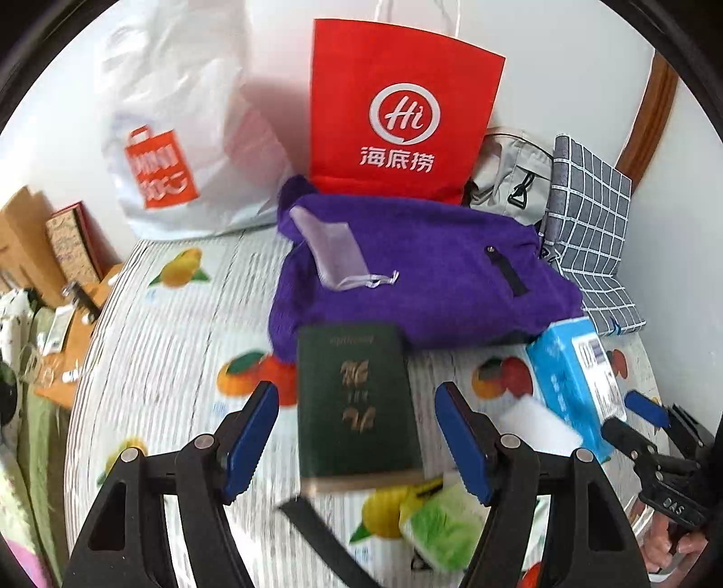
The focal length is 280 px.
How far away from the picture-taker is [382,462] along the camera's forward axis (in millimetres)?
154

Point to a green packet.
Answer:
(445, 527)

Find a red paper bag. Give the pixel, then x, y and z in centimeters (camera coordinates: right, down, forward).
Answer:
(398,108), at (4.8, -24.3, 26.0)

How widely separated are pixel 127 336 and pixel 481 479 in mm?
343

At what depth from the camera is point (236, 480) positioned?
0.217ft

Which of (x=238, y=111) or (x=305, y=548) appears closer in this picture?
(x=305, y=548)

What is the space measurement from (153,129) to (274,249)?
20.9cm

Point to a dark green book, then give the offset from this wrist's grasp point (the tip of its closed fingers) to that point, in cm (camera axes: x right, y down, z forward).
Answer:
[356, 398], offset (0.0, 2.0, 4.5)

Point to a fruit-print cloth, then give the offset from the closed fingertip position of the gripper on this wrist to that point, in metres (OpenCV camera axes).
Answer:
(180,343), offset (-0.181, -0.005, 0.112)

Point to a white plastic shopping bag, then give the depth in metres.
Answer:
[176, 153], 0.194 metres

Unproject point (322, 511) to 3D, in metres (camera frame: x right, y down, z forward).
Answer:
(-0.027, 0.156, 0.179)

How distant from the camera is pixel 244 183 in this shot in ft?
0.879

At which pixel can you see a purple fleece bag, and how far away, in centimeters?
(420, 267), 33.1 centimeters

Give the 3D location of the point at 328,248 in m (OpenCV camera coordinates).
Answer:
(-0.032, -0.075, 0.310)

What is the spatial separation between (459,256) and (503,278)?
6.8 centimetres

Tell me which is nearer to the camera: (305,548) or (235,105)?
(305,548)

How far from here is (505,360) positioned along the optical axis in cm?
27.5

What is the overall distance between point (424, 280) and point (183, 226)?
0.311 m

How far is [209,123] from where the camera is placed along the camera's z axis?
0.605ft

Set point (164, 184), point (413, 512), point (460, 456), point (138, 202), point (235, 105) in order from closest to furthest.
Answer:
point (460, 456), point (413, 512), point (235, 105), point (164, 184), point (138, 202)

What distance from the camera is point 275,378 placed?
0.238m

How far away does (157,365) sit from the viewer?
0.740 feet

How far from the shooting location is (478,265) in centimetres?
34.6
